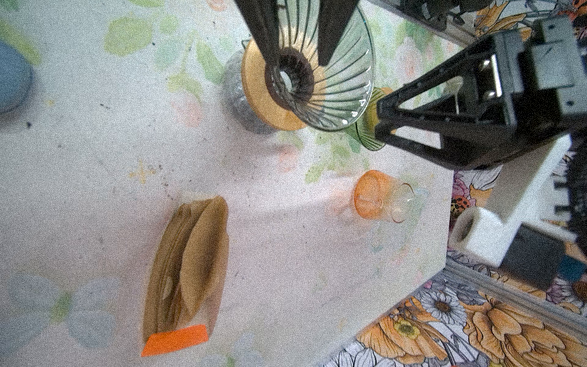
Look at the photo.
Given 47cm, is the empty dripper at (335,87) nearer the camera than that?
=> Yes
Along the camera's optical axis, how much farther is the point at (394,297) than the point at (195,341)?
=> About 40.5cm
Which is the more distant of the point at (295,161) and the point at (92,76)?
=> The point at (295,161)
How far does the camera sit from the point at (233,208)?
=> About 31.0cm
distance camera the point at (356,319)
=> About 50.8cm
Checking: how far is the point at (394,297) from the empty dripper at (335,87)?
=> About 62.0cm
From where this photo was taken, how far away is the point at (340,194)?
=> About 42.8cm
